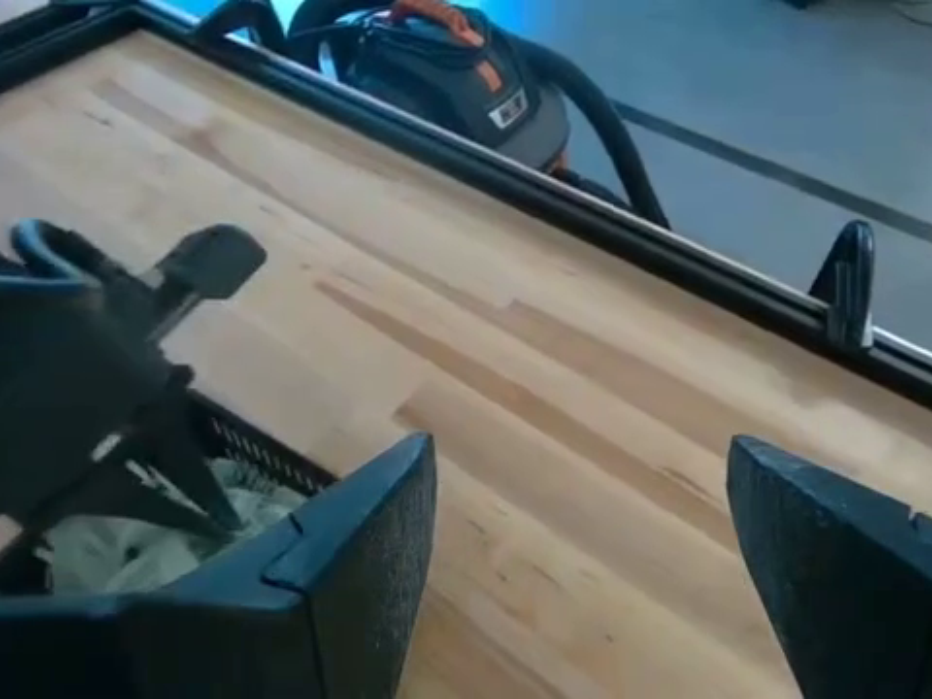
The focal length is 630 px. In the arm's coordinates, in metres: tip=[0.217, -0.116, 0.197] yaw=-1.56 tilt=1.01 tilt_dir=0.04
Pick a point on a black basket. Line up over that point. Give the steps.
Black basket: pixel (233, 439)
Spot straight below the gripper: (583, 681)
Error right in the picture ≈ -0.166 m
Error up in the picture ≈ 0.099 m
Picture right, in the arm's axes = (cos(yaw), sin(yaw)) = (cos(-1.56), sin(-1.56)) = (0.011, -1.000)
Picture up, in the arm's axes = (-sin(yaw), cos(yaw)) = (1.000, 0.011)
Move = error right · picture right + error up · picture up = -0.166 · (0.011, -1.000) + 0.099 · (1.000, 0.011) = (0.097, 0.167) m
New position = tip + move = (0.217, -0.116) + (0.097, 0.167) = (0.314, 0.051) m
Distance to move = √(0.097² + 0.167²) = 0.193 m
Lined up before moving (within 0.02 m)? 0.193 ≥ 0.02, so no
